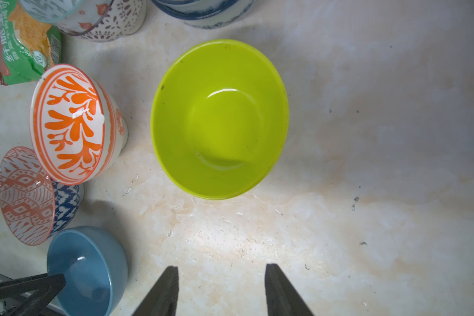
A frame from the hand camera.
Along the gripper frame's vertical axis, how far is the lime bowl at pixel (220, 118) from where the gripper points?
48 mm up.

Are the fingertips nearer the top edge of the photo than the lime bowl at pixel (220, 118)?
No.

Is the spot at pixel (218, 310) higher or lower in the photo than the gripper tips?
Lower.

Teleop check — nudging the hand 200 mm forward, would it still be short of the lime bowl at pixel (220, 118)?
No.

